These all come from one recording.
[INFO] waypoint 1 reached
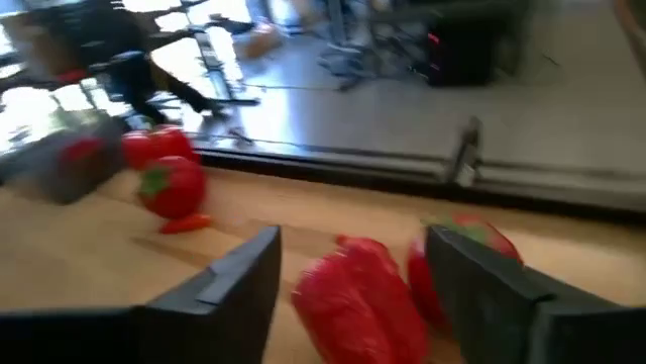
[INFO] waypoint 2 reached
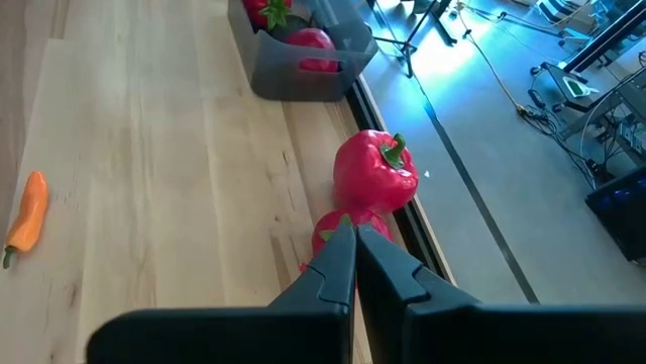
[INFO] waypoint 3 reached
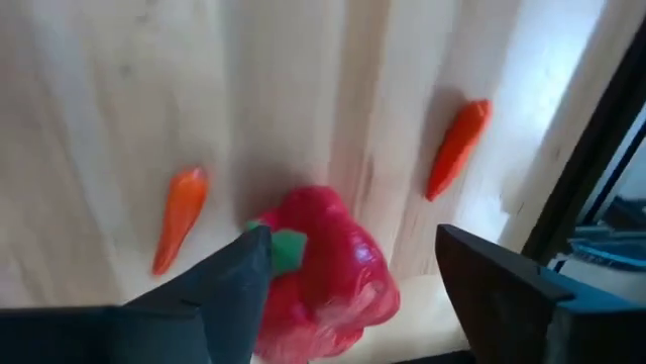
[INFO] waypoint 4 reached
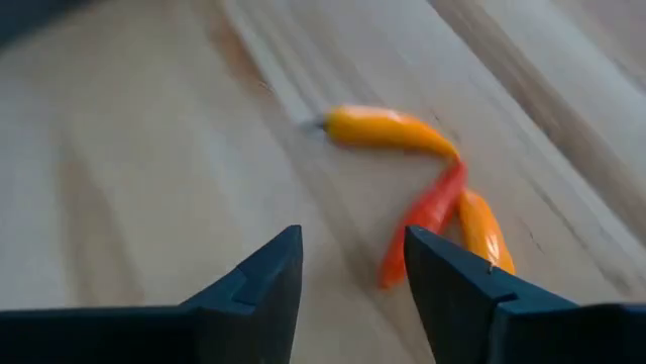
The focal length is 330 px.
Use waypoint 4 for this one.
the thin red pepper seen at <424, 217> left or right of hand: right
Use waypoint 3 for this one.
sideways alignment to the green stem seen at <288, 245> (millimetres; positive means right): -26
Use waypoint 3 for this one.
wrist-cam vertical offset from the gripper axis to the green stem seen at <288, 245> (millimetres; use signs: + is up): -10
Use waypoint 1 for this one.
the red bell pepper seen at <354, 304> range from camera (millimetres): 173
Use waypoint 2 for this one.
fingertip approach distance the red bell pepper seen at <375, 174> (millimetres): 168
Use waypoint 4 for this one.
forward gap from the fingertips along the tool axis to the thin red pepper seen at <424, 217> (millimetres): 16
